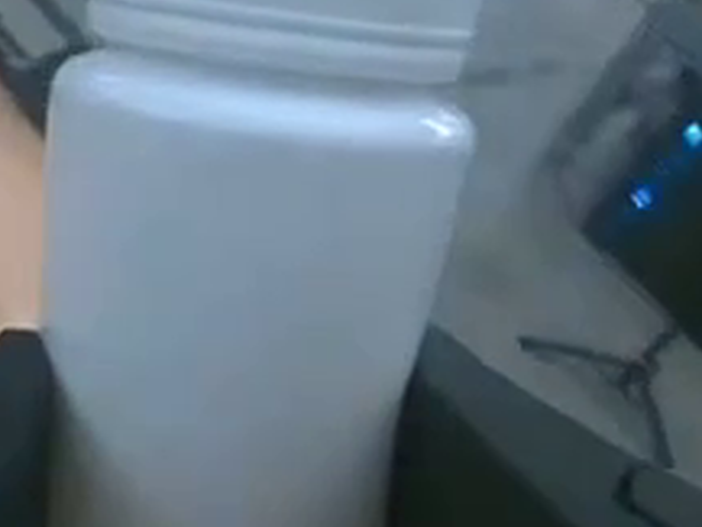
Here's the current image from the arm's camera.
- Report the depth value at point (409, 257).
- That's 9.3 cm.
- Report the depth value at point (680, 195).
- That's 300.6 cm.
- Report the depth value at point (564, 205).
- That's 326.3 cm.
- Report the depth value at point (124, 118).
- That's 8.3 cm.
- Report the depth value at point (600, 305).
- That's 290.1 cm.
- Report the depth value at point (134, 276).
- That's 8.7 cm.
